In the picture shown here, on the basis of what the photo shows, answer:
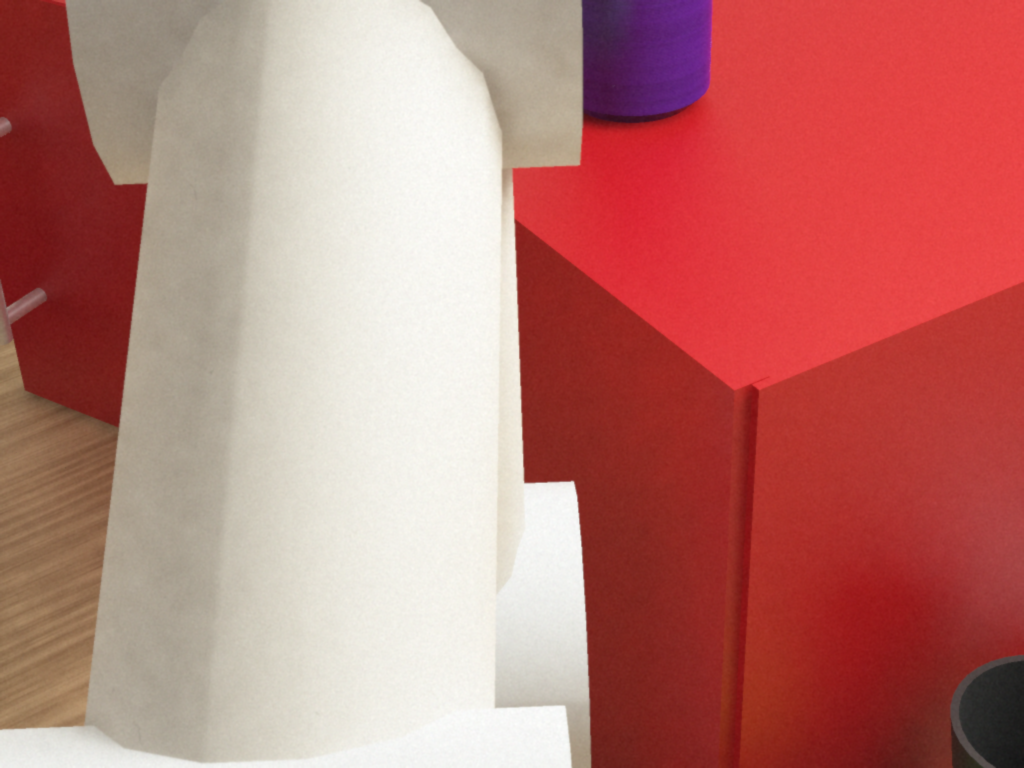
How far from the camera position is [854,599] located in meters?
0.655

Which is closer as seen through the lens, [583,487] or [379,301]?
[379,301]

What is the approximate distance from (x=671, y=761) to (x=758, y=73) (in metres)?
0.273

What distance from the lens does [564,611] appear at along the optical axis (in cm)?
54.9

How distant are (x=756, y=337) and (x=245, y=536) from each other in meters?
0.281

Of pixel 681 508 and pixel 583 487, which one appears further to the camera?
pixel 583 487

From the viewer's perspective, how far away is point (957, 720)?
672 millimetres

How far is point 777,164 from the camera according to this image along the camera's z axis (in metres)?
0.689

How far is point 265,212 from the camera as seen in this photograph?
15.08 inches

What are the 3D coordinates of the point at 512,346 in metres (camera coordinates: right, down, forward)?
(0.000, -0.010, 0.521)

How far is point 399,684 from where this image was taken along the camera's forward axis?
0.344 m

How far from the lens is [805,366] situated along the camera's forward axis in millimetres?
582

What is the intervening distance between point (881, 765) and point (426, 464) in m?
0.407

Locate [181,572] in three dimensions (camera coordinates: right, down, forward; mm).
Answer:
(-62, 35, 351)

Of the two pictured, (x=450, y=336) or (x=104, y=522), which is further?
(x=104, y=522)

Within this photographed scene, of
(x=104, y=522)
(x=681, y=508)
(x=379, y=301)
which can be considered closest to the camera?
(x=379, y=301)

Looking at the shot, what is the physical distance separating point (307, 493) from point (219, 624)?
3.0 cm

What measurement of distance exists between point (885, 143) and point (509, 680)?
272 mm

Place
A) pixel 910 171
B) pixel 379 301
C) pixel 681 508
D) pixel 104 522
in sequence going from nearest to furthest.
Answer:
pixel 379 301 < pixel 681 508 < pixel 910 171 < pixel 104 522

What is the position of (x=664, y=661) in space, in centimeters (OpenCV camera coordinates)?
(5.5, 10.0, 67.6)

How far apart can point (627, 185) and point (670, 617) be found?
15.6 centimetres

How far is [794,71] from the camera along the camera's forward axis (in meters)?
0.752

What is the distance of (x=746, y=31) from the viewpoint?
78.5cm
